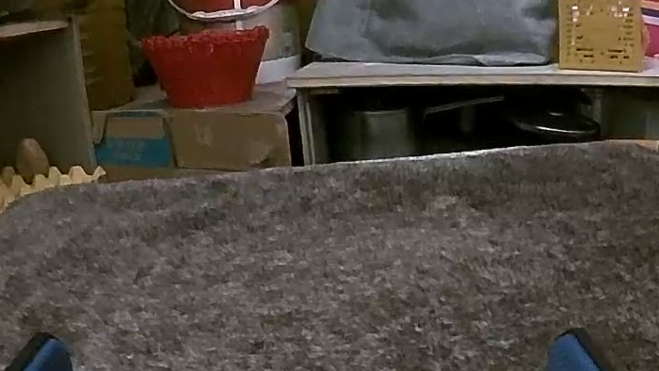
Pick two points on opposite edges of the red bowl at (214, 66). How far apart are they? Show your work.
Real size ~ 18.1 cm
Edges: (156, 73), (258, 64)
Size in the image = sqrt((258 - 156)**2 + (73 - 64)**2) = 102 px
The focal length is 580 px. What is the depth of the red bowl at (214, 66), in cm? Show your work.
Distance = focal length * real size / size in the image = 580 * 18.1 / 102 = 102.9 cm
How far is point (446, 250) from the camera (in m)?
0.434
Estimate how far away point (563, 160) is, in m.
0.601
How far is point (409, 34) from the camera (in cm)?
107.7
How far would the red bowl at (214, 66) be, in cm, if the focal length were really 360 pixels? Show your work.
Distance = focal length * real size / size in the image = 360 * 18.1 / 102 = 63.9 cm
